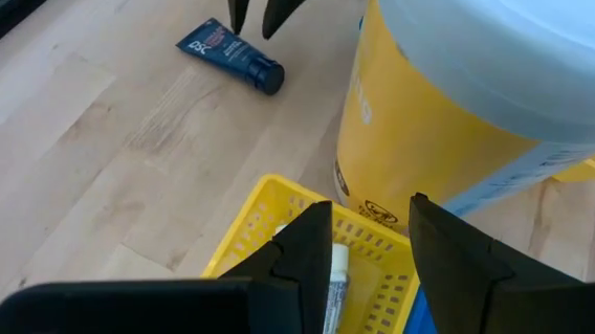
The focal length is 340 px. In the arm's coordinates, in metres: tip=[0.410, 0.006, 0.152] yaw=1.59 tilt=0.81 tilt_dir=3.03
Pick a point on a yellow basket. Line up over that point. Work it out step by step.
Yellow basket: at (381, 269)
Where the gripper would land: (325, 267)
Gap right in the image ~ 0.041 m
Gap up in the image ~ -0.002 m
Image right, in the arm's axes = (cos(yaw), sin(yaw)) = (cos(1.59), sin(1.59)) = (-0.019, 1.000)
Image up, in the arm's axes = (-sin(yaw), cos(yaw)) = (-1.000, -0.019)
Move = gap right * image right + gap up * image up = 0.041 * (-0.019, 1.000) + (-0.002) * (-1.000, -0.019) = (0.001, 0.041) m
Target = tip + move = (0.410, 0.006) + (0.001, 0.041) = (0.411, 0.047) m
Length of the move = sqrt(0.001**2 + 0.041**2) = 0.041 m
Lined up to begin with (within 0.02 m)? 0.041 >= 0.02, so no
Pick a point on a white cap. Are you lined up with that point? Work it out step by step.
White cap: at (339, 249)
Where the gripper would land: (325, 267)
Gap right in the image ~ 0.008 m
Gap up in the image ~ 0.010 m
Image right, in the arm's axes = (cos(yaw), sin(yaw)) = (cos(1.59), sin(1.59)) = (-0.019, 1.000)
Image up, in the arm's axes = (-sin(yaw), cos(yaw)) = (-1.000, -0.019)
Move = gap right * image right + gap up * image up = 0.008 * (-0.019, 1.000) + 0.010 * (-1.000, -0.019) = (-0.010, 0.008) m
Target = tip + move = (0.410, 0.006) + (-0.010, 0.008) = (0.400, 0.014) m
Length of the move = sqrt((-0.010)**2 + 0.008**2) = 0.013 m
Lined up (within 0.02 m)? 0.013 < 0.02, so yes
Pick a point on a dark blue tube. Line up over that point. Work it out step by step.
Dark blue tube: at (212, 42)
Where the gripper would land: (325, 267)
Gap right in the image ~ -0.105 m
Gap up in the image ~ 0.191 m
Image right, in the arm's axes = (cos(yaw), sin(yaw)) = (cos(1.59), sin(1.59)) = (-0.019, 1.000)
Image up, in the arm's axes = (-sin(yaw), cos(yaw)) = (-1.000, -0.019)
Move = gap right * image right + gap up * image up = -0.105 * (-0.019, 1.000) + 0.191 * (-1.000, -0.019) = (-0.189, -0.109) m
Target = tip + move = (0.410, 0.006) + (-0.189, -0.109) = (0.221, -0.103) m
Length of the move = sqrt((-0.189)**2 + (-0.109)**2) = 0.218 m
Lined up to begin with (within 0.02 m)? 0.218 >= 0.02, so no
